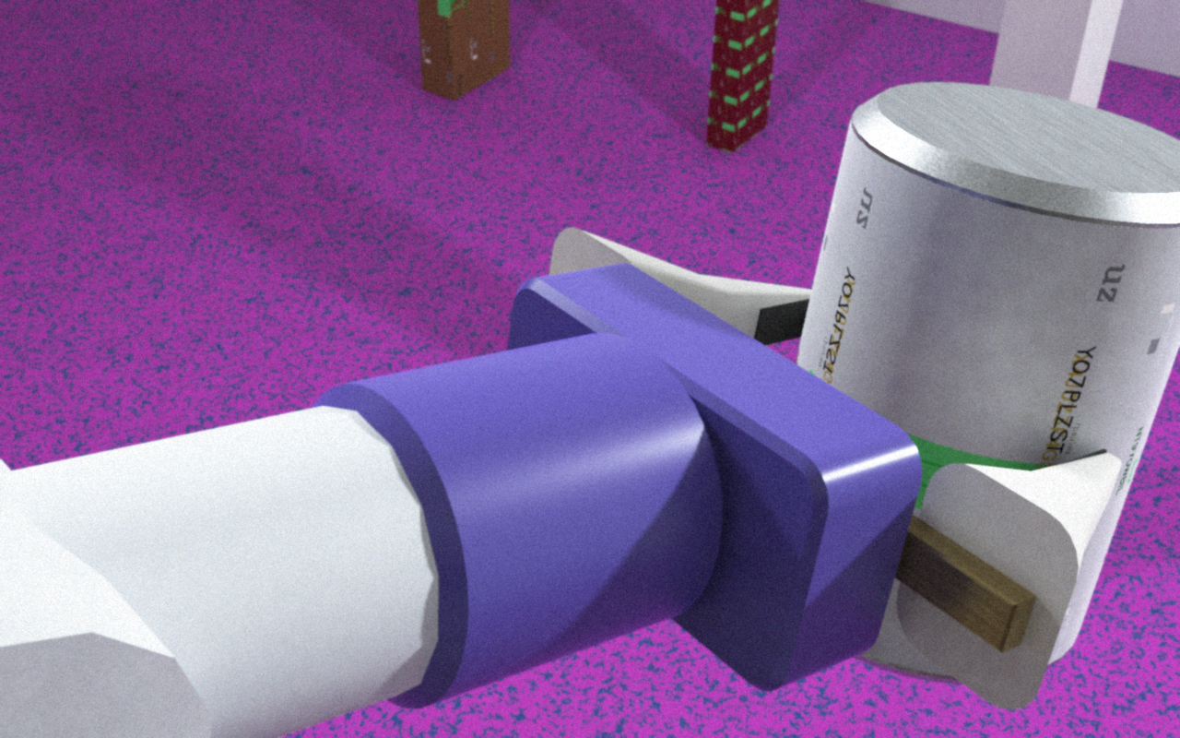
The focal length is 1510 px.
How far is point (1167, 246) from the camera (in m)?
0.273
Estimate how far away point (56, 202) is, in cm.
246.9
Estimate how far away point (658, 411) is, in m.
0.240
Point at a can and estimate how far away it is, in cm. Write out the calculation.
Pixel: (1000, 293)
Edge pixels: (804, 326), (1157, 406)
Size in the image = √((1157 − 804)² + (406 − 326)²) = 362 px
Actual size ≈ 7.1 cm
Distance from the camera = focal length × actual size / size in the image = 1510 × 7.1 / 362 = 29.6 cm
